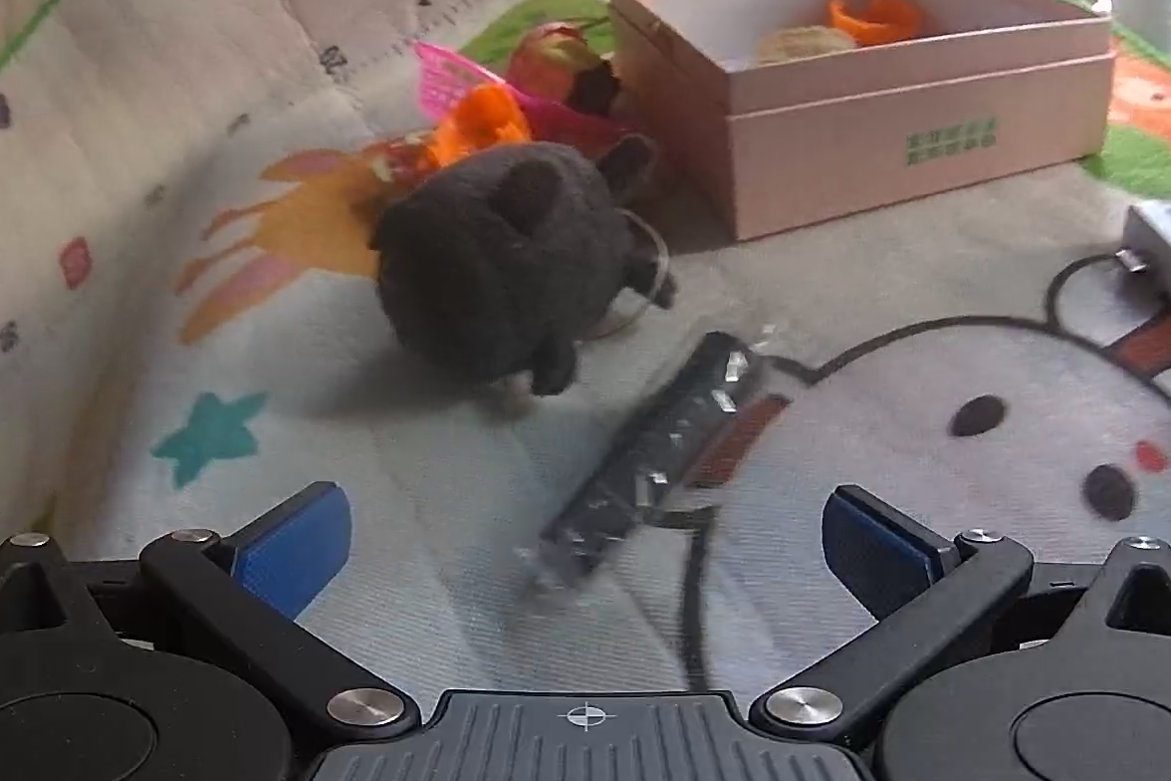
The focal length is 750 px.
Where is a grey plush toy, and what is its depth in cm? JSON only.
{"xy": [512, 252], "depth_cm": 20.6}
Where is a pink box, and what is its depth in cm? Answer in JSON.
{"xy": [1005, 86], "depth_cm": 26.1}
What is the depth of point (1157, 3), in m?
1.328
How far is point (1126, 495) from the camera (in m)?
0.160
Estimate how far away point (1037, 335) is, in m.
0.215
